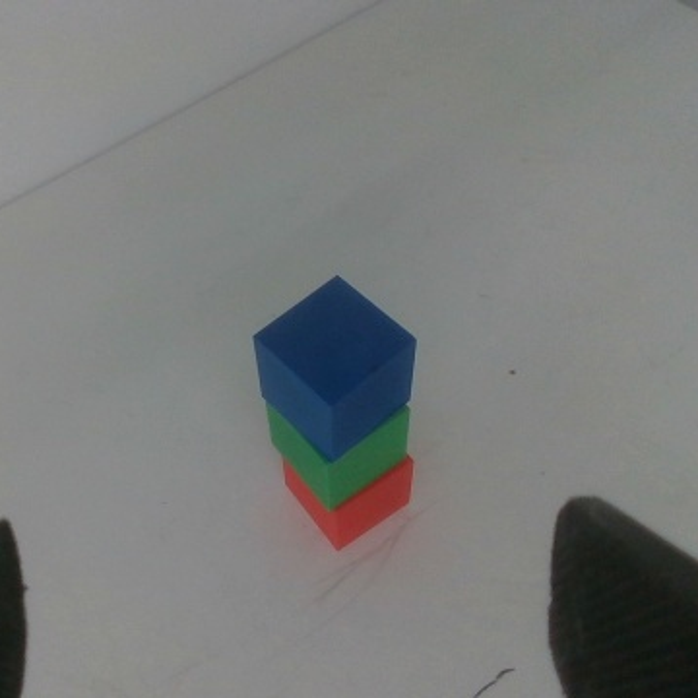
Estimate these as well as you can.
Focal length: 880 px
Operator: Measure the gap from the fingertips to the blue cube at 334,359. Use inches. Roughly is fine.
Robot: The blue cube at 334,359 lies roughly 10 in from the fingertips.
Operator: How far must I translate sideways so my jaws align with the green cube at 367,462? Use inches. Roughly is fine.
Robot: The left-right offset of the green cube at 367,462 with respect to the end effector is 2 in right.
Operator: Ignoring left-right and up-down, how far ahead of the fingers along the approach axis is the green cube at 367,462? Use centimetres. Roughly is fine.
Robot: Projected onto the approach axis, the distance from the fingertips to the green cube at 367,462 comes to 27 cm.
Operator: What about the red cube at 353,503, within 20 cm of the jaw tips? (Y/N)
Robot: N
